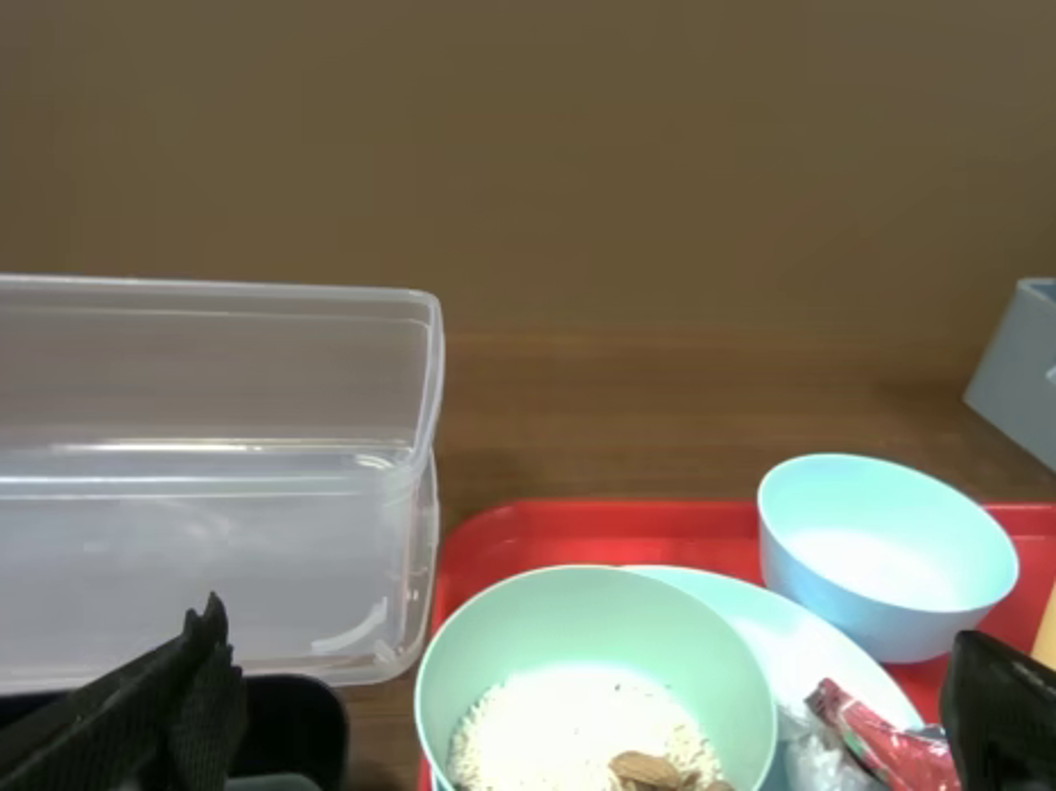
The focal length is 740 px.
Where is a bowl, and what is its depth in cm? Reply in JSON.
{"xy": [889, 554], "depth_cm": 39.6}
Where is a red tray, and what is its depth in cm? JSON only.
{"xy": [532, 534], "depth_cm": 38.4}
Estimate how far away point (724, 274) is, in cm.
62.9
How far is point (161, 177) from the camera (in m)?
0.516
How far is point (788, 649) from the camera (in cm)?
32.2
